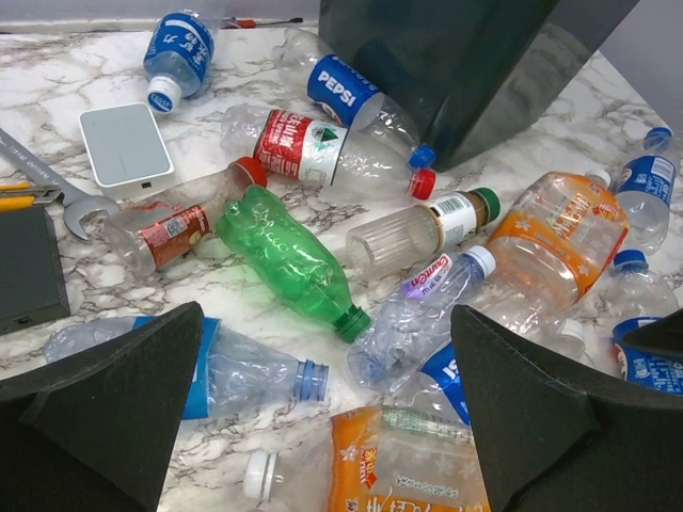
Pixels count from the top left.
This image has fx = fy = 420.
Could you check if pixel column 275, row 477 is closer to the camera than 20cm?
no
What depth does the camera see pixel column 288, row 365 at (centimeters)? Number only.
32.1
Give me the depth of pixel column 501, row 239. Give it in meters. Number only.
0.400
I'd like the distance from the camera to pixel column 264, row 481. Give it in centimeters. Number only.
27.0
